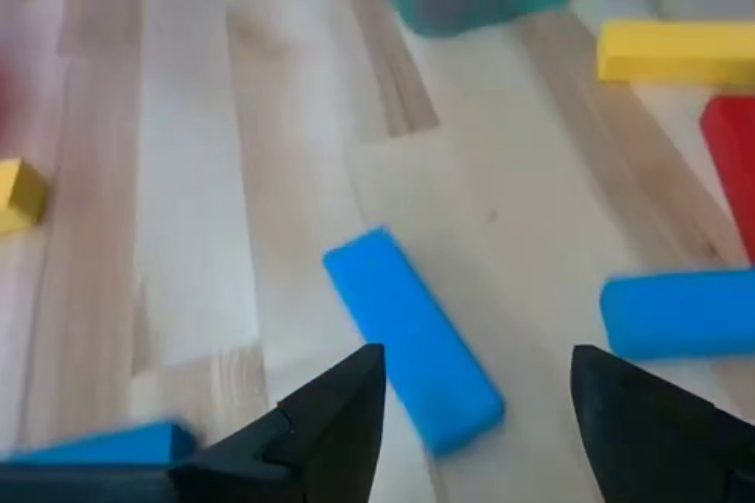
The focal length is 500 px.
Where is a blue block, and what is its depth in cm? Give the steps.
Position in the image: (409, 361)
Edge pixels: (358, 237), (473, 440)
Span in the image = √((473 - 358)² + (440 - 237)²) = 233 px
Actual span ≈ 7.6 cm
Distance from the camera = focal length · actual span / span in the image = 500 · 7.6 / 233 = 16.3 cm
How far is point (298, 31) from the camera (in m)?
0.258
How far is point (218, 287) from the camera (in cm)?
18.1
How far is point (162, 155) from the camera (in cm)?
21.6
